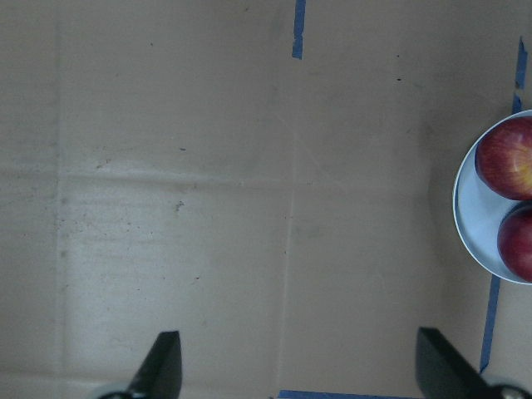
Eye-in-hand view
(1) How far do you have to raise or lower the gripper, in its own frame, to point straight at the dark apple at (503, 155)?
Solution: That's 7.8 cm up, gripper frame.
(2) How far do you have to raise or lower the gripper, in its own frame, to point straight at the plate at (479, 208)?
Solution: That's 2.5 cm up, gripper frame.
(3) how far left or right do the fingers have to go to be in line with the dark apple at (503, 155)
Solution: Looks like 19.6 cm right.
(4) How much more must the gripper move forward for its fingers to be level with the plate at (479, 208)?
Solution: Something like 24.6 cm.
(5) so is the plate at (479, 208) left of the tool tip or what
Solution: No.
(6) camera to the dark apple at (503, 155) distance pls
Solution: Depth: 34.3 cm.
